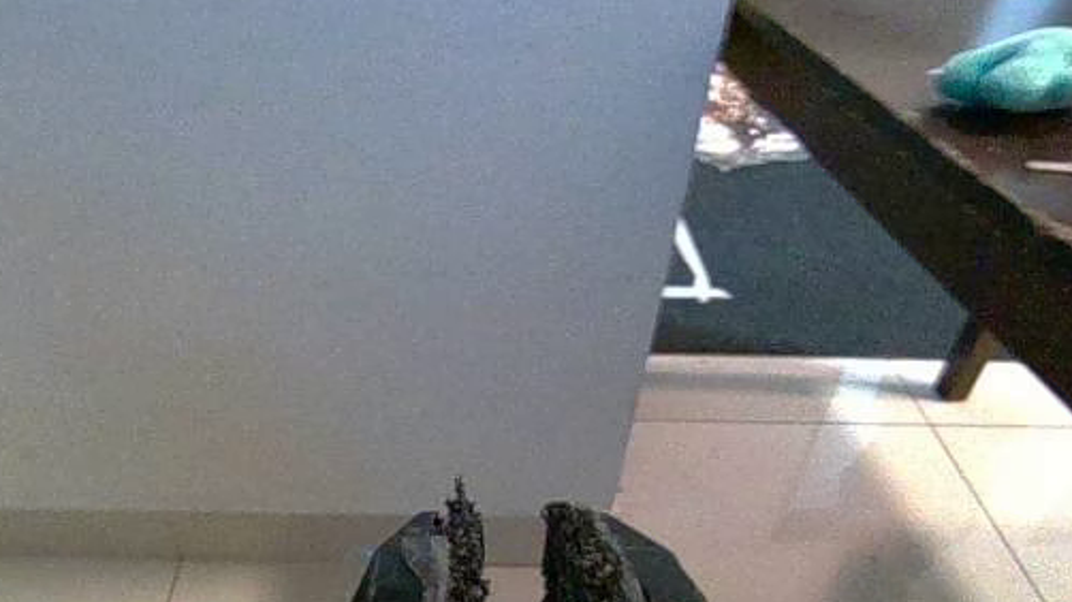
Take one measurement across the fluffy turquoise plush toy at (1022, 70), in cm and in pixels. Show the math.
Actual size ≈ 4.3 cm
Edges: (1019, 35), (1027, 111)
Size in the image = √((1027 - 1019)² + (111 - 35)²) = 76 px
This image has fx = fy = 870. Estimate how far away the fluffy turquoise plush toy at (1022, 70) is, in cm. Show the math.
Depth = focal length × actual size / size in the image = 870 × 4.3 / 76 = 49.2 cm
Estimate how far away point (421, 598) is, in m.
0.082
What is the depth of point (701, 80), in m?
0.711
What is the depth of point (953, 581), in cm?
102.8
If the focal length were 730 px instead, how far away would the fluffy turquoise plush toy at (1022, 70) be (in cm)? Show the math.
Depth = focal length × actual size / size in the image = 730 × 4.3 / 76 = 41.3 cm
